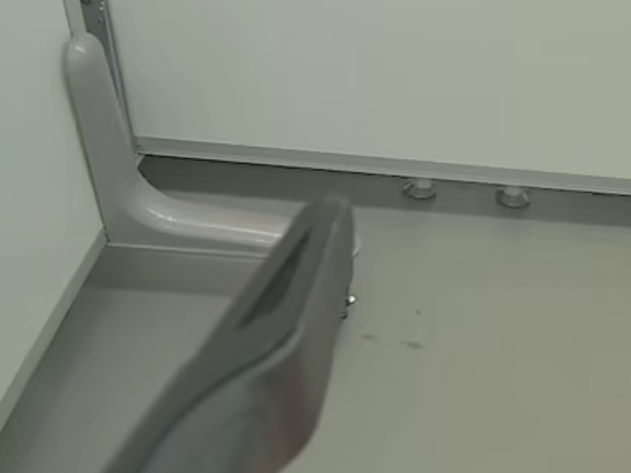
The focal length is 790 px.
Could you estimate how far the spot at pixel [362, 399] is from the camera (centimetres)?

66.9 centimetres

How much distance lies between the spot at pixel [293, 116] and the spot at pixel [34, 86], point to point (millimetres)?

257 millimetres

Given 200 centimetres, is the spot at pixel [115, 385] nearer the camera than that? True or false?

true

